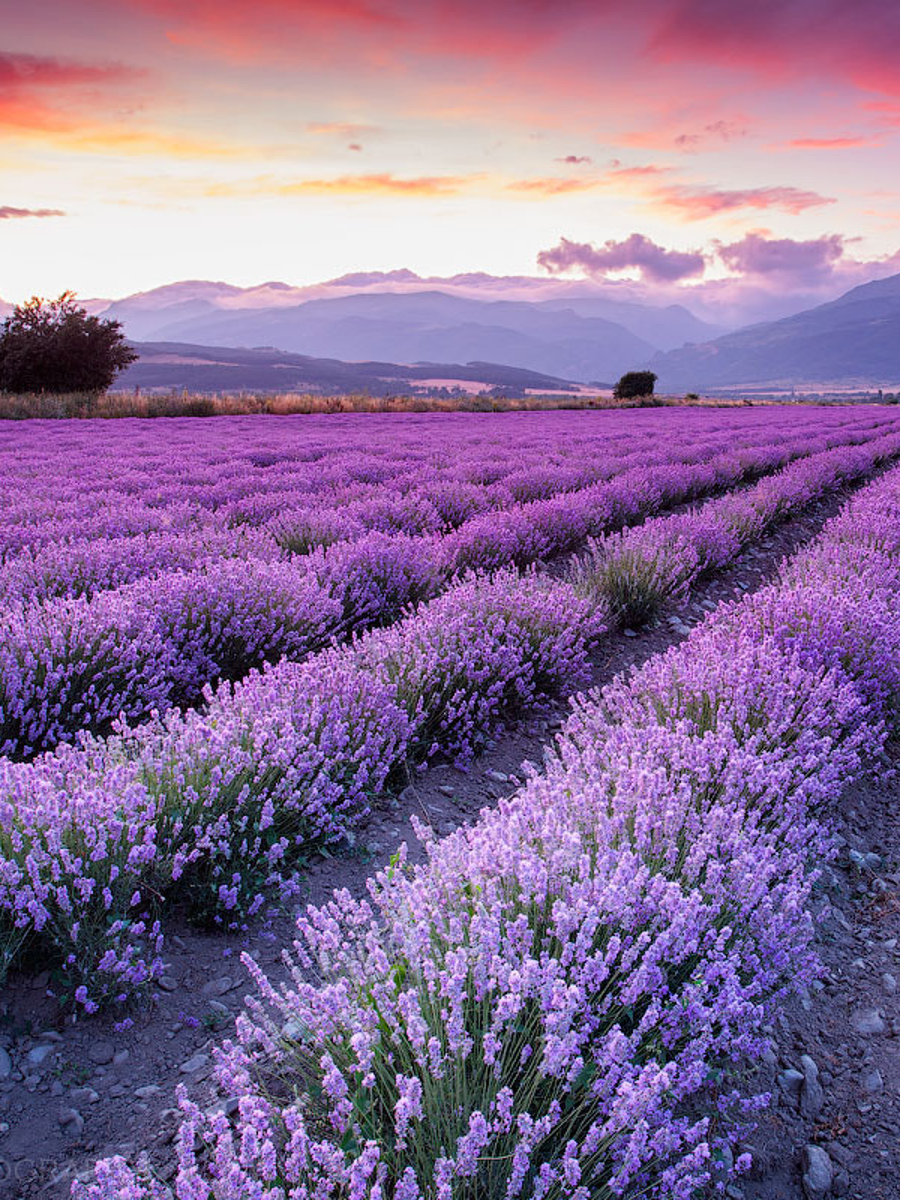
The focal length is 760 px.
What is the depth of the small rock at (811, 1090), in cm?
208.4
